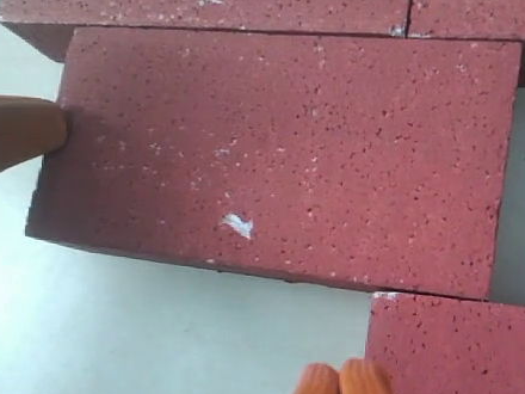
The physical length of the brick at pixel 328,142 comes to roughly 9 inches.
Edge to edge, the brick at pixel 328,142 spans 5 inches.
